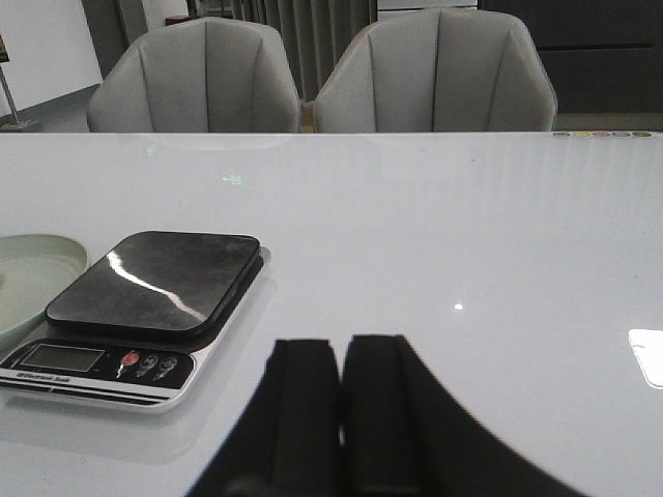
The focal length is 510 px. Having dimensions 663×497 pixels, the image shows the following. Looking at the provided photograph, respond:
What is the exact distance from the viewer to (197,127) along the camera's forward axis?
1.236 m

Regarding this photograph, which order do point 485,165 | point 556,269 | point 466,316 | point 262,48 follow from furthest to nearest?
point 262,48
point 485,165
point 556,269
point 466,316

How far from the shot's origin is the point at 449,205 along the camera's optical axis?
598mm

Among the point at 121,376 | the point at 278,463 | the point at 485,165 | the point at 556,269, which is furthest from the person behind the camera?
the point at 485,165

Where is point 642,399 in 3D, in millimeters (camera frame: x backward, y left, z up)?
(-326, -199, -103)

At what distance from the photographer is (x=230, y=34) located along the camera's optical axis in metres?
1.172

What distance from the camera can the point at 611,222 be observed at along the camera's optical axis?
21.07 inches

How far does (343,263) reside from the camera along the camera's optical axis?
1.631 ft

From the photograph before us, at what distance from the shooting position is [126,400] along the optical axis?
1.058 ft

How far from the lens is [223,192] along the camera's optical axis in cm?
68.3

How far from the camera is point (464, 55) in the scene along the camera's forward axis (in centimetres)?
106.4

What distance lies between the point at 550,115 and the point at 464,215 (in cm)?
47.9

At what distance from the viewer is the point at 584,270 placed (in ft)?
1.504

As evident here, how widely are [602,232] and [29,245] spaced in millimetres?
582

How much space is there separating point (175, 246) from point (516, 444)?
1.050ft

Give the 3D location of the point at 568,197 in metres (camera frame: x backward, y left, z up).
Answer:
(-0.593, -0.277, 0.045)

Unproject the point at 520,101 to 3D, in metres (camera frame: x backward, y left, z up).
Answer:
(-0.975, -0.365, 0.255)

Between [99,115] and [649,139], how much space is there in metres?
1.056

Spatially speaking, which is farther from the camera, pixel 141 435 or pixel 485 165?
pixel 485 165

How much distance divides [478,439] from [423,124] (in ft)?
3.618

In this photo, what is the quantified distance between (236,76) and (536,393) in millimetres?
1020

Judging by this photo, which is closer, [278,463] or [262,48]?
[278,463]

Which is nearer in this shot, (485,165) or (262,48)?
(485,165)
